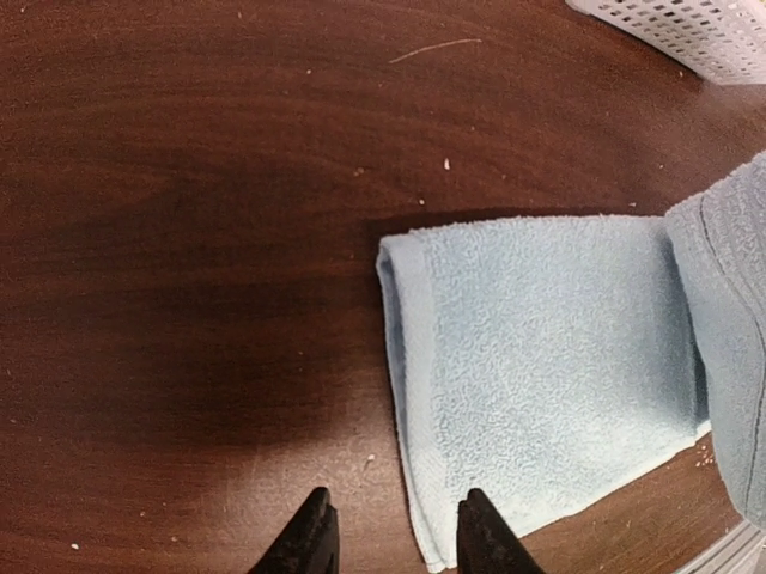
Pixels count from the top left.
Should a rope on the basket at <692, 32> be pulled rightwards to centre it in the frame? No
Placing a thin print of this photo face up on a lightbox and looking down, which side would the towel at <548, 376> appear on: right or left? Right
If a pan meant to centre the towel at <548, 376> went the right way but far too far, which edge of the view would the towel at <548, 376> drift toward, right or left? Left
